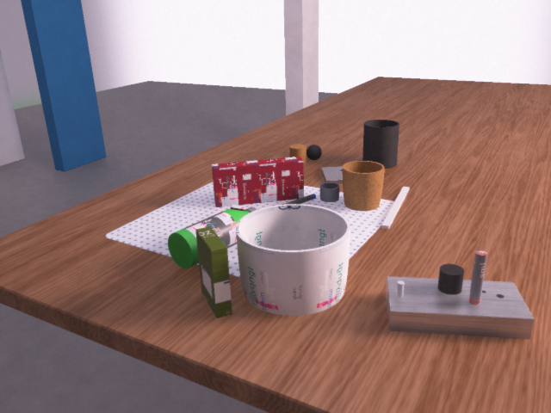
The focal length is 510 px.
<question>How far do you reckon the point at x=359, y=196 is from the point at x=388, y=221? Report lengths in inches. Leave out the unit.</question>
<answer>3</answer>
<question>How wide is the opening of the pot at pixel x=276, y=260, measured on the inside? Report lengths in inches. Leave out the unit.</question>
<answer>5</answer>
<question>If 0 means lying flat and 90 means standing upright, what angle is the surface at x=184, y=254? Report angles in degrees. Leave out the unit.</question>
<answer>90</answer>
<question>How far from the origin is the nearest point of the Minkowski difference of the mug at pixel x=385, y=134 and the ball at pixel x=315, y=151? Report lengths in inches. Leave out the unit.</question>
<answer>4</answer>
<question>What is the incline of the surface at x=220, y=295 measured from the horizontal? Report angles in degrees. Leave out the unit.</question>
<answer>90</answer>
